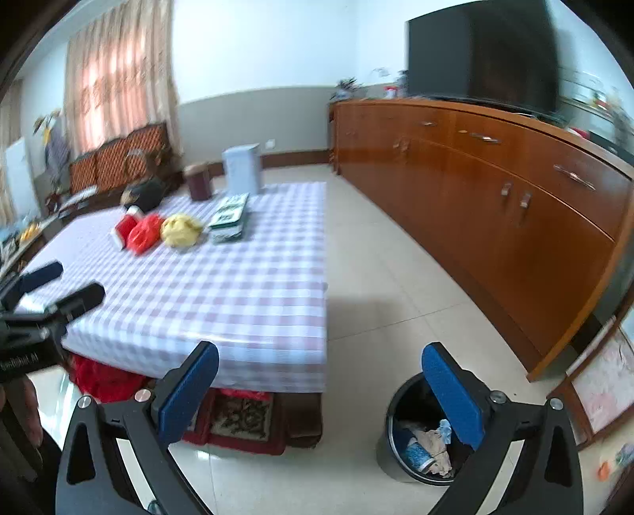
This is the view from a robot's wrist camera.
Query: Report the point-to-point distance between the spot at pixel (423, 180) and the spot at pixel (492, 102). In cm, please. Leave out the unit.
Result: 57.7
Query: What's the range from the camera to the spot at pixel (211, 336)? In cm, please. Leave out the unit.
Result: 23.3
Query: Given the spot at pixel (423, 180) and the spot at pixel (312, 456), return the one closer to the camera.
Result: spot at pixel (312, 456)
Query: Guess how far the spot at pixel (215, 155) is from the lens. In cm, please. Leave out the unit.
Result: 233.2
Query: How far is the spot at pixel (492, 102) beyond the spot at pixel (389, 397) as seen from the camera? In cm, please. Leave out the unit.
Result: 9.9
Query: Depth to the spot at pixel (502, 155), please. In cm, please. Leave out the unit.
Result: 57.2
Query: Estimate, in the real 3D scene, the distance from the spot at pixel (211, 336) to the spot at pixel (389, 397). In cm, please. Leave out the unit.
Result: 55.5
